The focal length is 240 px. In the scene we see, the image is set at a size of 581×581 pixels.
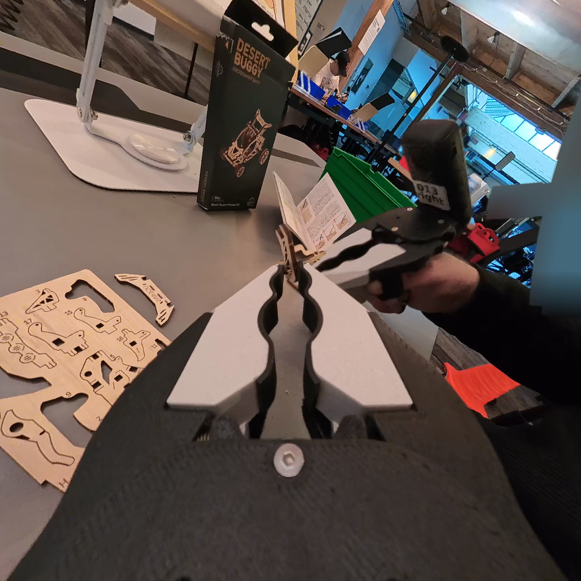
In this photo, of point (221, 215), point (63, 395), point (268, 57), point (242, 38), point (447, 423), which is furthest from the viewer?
point (221, 215)

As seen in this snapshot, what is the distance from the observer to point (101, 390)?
0.478 feet

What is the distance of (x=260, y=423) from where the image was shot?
18.4cm

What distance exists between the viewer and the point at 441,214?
24.3 centimetres

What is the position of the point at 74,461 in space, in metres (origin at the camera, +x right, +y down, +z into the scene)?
(-0.108, 0.086, 0.122)

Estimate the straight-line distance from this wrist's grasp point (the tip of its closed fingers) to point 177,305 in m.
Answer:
0.120

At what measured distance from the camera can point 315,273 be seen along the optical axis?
0.120m

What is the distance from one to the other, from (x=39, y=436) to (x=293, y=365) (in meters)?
0.172

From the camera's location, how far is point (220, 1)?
24.7 cm

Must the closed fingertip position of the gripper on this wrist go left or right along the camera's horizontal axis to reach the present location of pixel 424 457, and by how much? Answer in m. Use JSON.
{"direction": "right", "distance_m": 0.029}

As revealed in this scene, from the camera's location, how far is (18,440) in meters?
0.117

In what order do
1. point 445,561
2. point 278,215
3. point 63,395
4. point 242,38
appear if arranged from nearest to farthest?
point 445,561
point 63,395
point 242,38
point 278,215

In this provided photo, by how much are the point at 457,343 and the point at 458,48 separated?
10.805 ft

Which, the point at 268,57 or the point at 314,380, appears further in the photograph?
the point at 268,57

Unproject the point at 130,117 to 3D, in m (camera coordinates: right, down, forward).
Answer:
(-0.253, -0.273, 0.386)

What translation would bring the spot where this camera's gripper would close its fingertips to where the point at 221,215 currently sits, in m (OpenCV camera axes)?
(-0.097, -0.089, 0.188)

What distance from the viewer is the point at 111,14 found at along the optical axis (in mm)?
211

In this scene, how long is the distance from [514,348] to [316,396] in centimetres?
34.2

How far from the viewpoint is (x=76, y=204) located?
8.91 inches

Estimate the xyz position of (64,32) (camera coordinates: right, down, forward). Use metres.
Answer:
(-2.001, -2.279, 2.156)

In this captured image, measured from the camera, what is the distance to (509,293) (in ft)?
0.914

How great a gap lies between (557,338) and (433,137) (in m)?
0.266

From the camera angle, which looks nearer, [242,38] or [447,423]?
[447,423]

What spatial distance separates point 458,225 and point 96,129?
439 millimetres

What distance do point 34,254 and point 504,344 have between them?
46.9cm

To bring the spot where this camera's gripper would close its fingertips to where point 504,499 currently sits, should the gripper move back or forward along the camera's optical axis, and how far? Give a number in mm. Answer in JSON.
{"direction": "back", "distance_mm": 105}

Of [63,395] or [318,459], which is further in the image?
[63,395]
